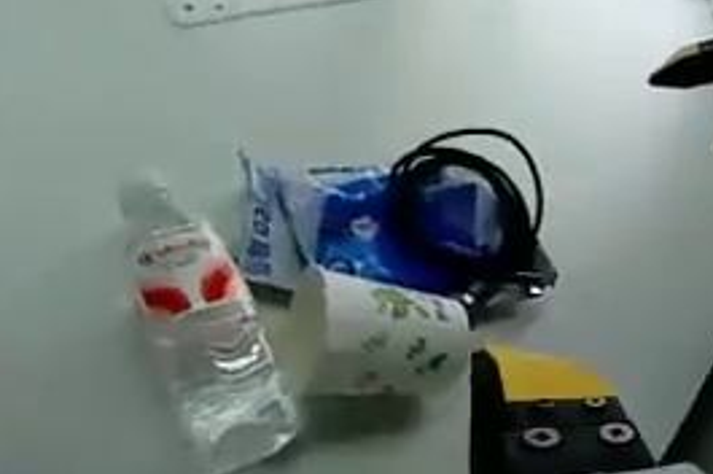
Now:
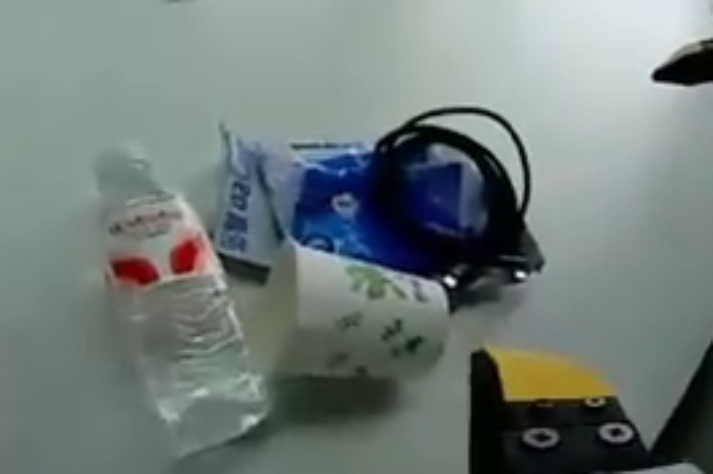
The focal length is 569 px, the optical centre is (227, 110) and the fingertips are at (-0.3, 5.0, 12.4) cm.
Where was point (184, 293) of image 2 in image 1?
[214, 321]
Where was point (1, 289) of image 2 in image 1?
[25, 315]
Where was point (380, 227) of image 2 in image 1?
[399, 248]
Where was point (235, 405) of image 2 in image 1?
[267, 426]
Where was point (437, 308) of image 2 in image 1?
[458, 326]
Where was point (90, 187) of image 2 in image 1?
[113, 215]
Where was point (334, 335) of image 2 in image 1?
[362, 356]
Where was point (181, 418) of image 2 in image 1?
[217, 441]
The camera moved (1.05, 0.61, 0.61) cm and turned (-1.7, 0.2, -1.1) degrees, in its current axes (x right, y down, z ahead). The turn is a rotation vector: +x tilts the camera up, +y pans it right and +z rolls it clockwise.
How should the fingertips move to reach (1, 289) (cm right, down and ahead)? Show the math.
Same point in image 1: (25, 315)
Lens distortion: too large to triangulate
Depth by eye ~ 28.5 cm
Right of the camera ~ -12.5 cm
Down from the camera ~ 9.9 cm
Offset = (right, down, depth) - fingertips = (-12.5, 9.9, 28.5) - (-0.3, 5.0, 12.4) = (-12.2, 4.9, 16.1) cm
Is that point where the fingertips would close? no
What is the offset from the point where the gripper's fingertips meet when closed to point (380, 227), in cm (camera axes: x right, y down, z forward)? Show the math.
Same point in image 1: (399, 248)
Lens distortion: too large to triangulate
Depth by eye ~ 33.2 cm
Right of the camera ~ 9.3 cm
Down from the camera ~ 7.1 cm
Offset = (right, down, depth) - fingertips = (9.3, 7.1, 33.2) - (-0.3, 5.0, 12.4) = (9.6, 2.1, 20.8) cm
Is that point where the fingertips would close? no
